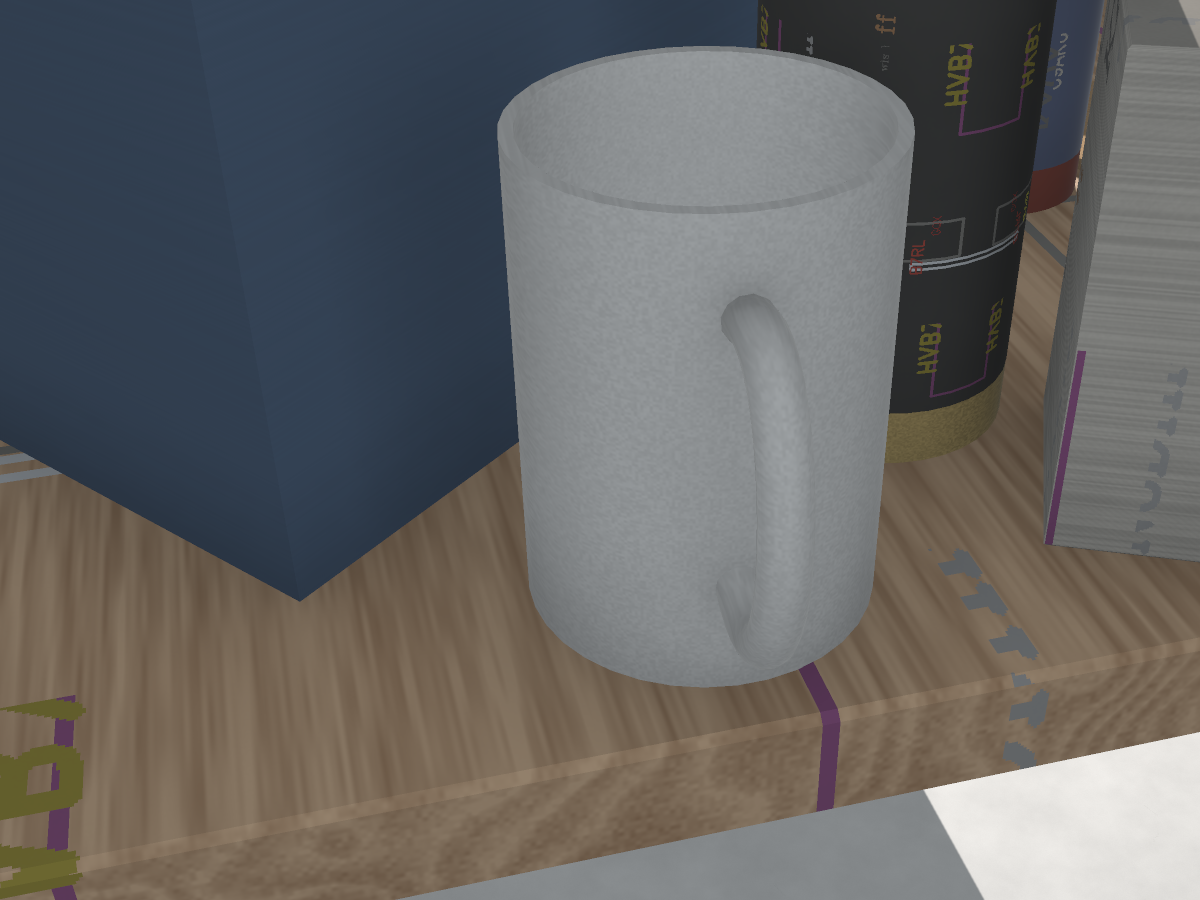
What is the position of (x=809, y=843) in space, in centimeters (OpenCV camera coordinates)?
(17.7, 33.2, 131.9)

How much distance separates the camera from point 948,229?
14.12 inches

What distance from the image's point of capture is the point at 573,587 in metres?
0.330

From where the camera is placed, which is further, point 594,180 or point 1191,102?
point 594,180

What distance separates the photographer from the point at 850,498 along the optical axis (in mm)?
318

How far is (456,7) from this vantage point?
33.3cm

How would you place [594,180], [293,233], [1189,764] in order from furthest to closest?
[1189,764]
[594,180]
[293,233]

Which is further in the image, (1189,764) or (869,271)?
(1189,764)

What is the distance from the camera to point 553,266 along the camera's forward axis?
0.287 metres

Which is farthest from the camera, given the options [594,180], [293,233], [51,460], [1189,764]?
[1189,764]

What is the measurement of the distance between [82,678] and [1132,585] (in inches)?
9.20

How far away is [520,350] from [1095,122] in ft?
0.466

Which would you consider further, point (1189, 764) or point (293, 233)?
point (1189, 764)

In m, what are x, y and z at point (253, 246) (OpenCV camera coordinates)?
(-0.068, -0.040, 0.309)

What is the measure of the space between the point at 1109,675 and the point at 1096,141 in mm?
116

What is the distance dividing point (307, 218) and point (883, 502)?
0.510 ft

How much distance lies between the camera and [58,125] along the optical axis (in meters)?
0.324

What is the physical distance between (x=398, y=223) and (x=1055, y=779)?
1.170 metres

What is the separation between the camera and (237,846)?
30.3 cm

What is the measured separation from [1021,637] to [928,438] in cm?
6.8

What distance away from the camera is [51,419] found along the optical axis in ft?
1.282

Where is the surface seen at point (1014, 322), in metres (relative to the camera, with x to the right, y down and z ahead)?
(0.119, -0.037, 0.450)

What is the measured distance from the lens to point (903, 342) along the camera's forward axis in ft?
1.229
